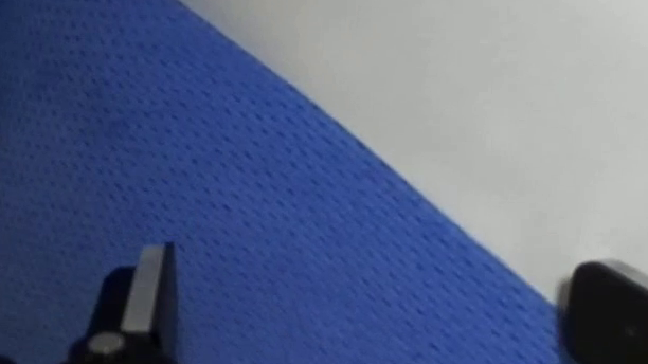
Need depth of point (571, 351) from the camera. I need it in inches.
6.2 inches.
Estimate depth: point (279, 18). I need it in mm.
172 millimetres.
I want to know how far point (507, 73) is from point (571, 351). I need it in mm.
59 millimetres.
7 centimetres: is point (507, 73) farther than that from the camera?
Yes.
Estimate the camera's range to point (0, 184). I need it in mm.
216 millimetres.
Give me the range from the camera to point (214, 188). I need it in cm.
18.7 centimetres.
